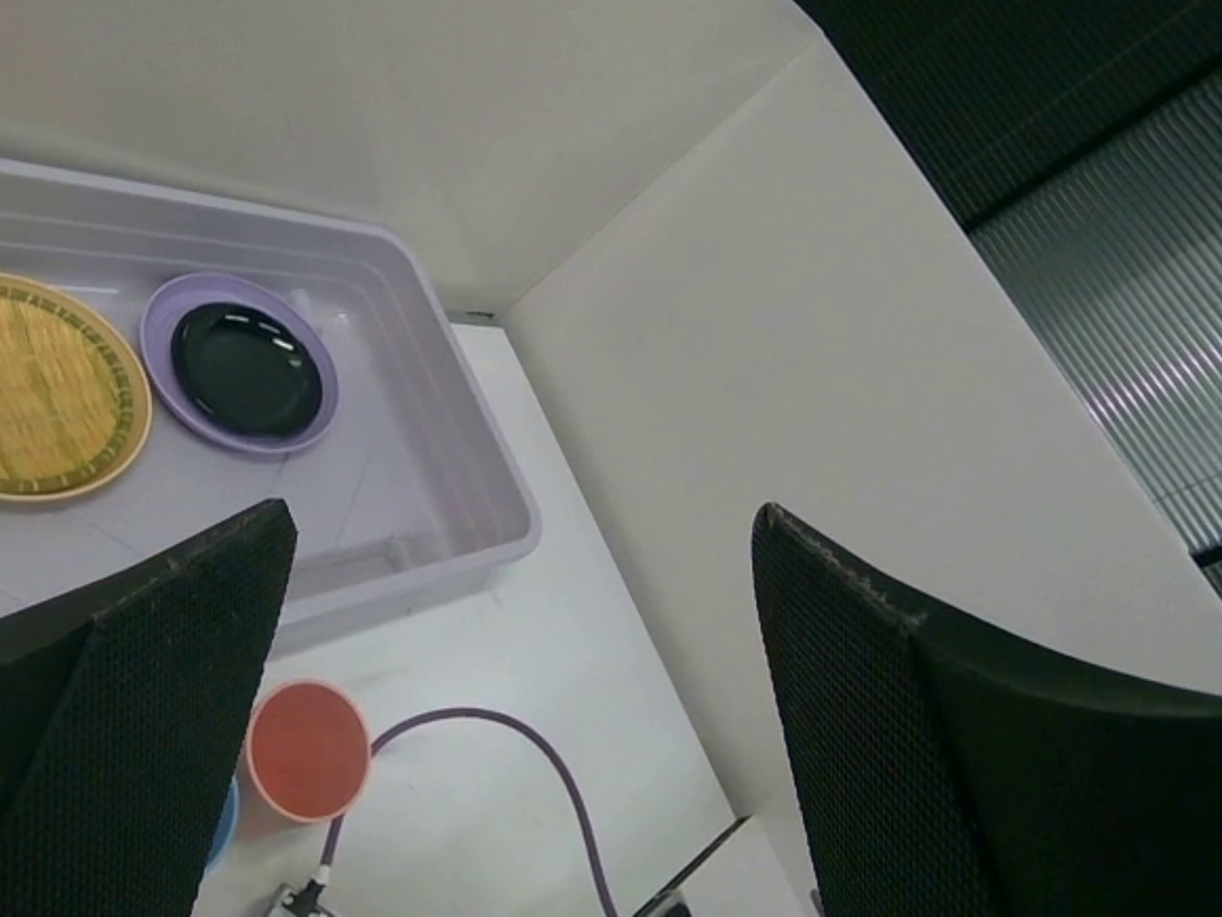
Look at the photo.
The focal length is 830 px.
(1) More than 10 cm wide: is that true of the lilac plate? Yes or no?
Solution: yes
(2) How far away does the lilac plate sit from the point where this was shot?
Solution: 77.5 cm
